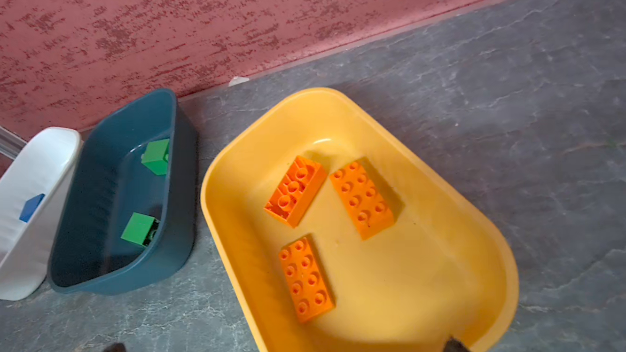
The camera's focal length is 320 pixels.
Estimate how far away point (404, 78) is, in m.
0.351
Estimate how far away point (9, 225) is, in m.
0.519
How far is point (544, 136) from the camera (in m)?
0.263
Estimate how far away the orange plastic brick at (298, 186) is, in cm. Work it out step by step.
Physical size ≈ 6.6 cm
Opposite edges: (278, 219), (314, 161)
Size in the image = √((314 − 278)² + (219 − 161)²) = 68 px
Distance = focal length × physical size / size in the image = 320 × 6.6 / 68 = 31.1 cm
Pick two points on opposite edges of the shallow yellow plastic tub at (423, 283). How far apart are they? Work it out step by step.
Physical size ≈ 16.2 cm
Opposite edges: (252, 332), (442, 178)
Size in the image = √((442 − 252)² + (332 − 178)²) = 245 px
